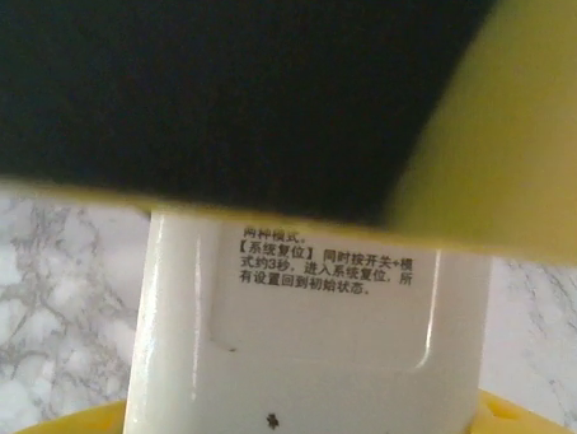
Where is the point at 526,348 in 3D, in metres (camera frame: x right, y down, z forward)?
(0.140, 0.077, 0.292)

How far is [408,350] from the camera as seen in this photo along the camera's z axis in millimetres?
70

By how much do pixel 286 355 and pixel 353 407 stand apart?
12 mm

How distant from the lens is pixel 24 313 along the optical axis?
29.0cm

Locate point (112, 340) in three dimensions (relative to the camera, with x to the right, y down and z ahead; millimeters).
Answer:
(-101, 71, 284)

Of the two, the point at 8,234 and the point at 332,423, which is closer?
the point at 332,423

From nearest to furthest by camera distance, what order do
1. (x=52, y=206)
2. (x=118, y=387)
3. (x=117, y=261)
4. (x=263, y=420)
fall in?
(x=263, y=420)
(x=118, y=387)
(x=117, y=261)
(x=52, y=206)

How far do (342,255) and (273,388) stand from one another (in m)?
0.021

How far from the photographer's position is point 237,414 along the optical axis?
0.067m

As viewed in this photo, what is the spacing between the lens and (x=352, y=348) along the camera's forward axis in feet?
0.227

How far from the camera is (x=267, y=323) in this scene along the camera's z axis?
68mm

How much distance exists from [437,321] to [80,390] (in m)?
0.250

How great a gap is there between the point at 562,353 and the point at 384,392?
0.890 feet

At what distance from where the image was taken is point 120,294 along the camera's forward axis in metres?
0.300

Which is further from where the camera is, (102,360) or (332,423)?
(102,360)

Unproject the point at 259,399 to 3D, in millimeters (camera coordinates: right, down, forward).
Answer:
(-4, 25, 67)

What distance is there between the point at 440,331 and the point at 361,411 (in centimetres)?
1.6

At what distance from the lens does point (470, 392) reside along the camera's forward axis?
75 mm

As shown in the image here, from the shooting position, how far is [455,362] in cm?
7.3

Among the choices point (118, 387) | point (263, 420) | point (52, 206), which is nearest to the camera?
point (263, 420)

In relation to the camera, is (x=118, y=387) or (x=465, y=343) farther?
(x=118, y=387)

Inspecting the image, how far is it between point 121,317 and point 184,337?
0.243m

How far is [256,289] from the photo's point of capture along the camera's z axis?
69mm
